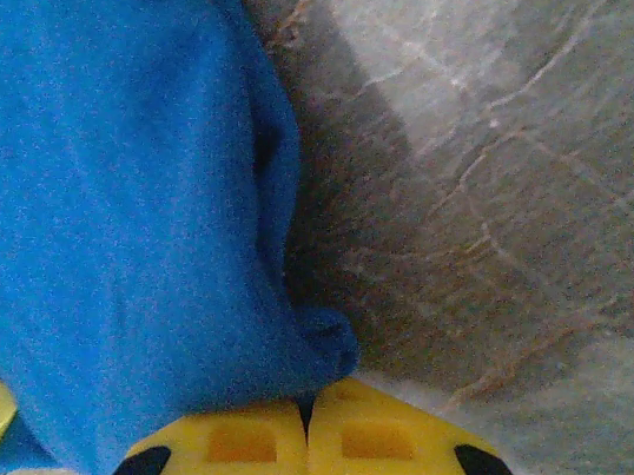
The picture puts point (265, 212) at a depth of 79 millimeters.
Straight-line distance, point (460, 119) to point (579, 178): 17 millimeters.
Looking through the camera, point (235, 263) is about 77 millimeters away.
As the crow flies, point (235, 263) to point (417, 55) is 43 millimeters.
